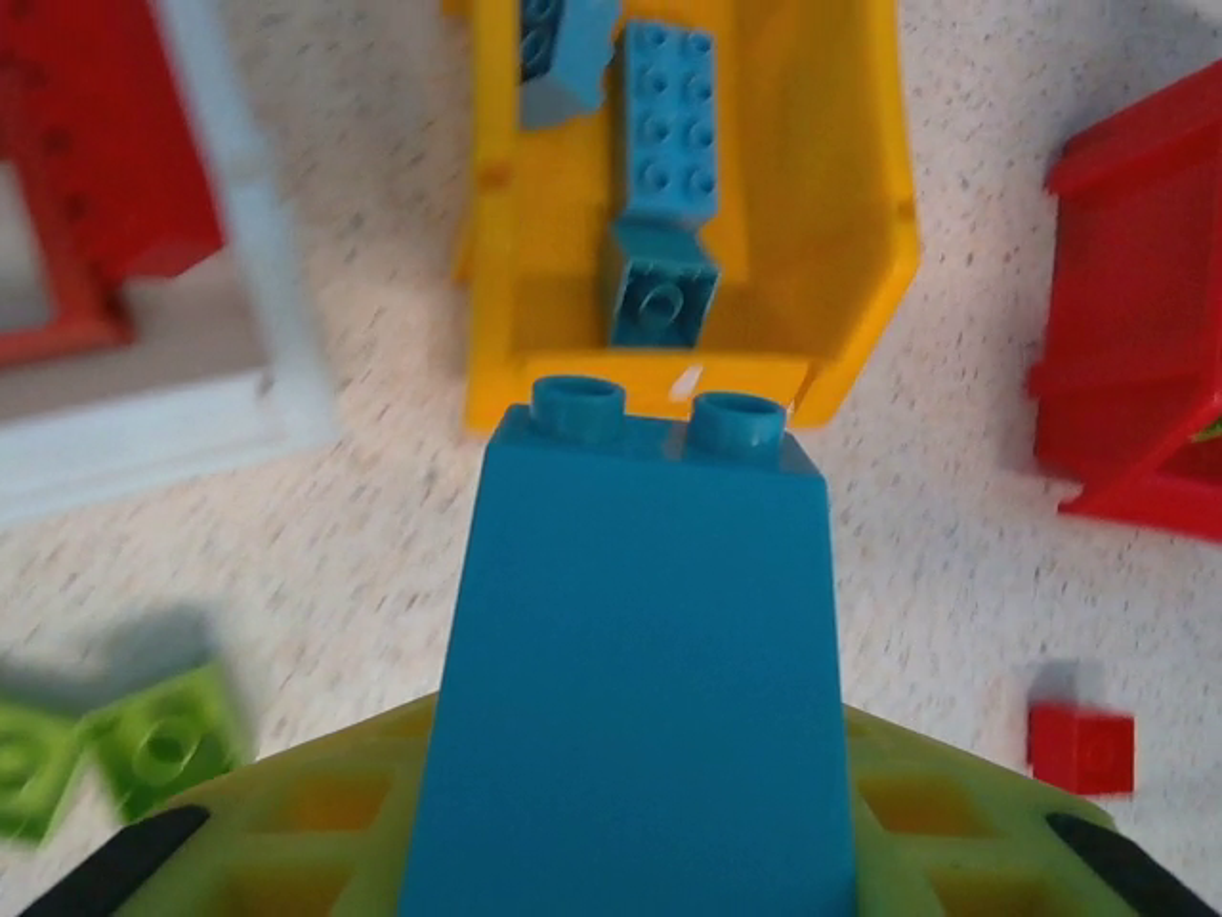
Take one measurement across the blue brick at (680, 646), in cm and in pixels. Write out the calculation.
Actual size ≈ 3.1 cm
Edge pixels: (449, 646), (837, 646)
Size in pixels = 837 - 449 = 388 px
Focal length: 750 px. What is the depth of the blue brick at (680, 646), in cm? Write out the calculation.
Distance = focal length · actual size / size in pixels = 750 · 3.1 / 388 = 6.0 cm
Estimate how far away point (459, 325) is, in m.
0.24
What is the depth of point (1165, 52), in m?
0.35
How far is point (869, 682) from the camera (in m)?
0.28
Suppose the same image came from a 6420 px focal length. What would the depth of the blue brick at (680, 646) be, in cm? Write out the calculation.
Distance = focal length · actual size / size in pixels = 6420 · 3.1 / 388 = 51.3 cm
